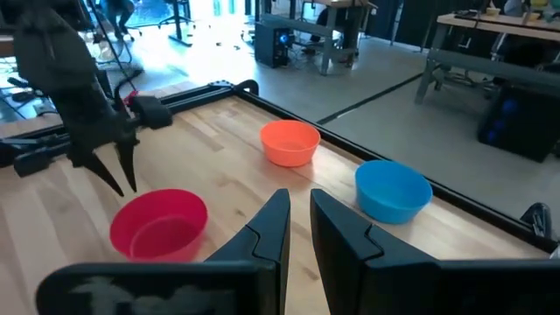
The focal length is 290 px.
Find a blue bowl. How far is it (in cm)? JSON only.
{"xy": [394, 187], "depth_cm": 49.2}
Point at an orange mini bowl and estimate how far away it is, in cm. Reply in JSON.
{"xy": [290, 138], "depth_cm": 60.8}
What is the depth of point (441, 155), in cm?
220.8
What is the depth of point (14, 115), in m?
2.061
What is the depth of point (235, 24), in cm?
513.2
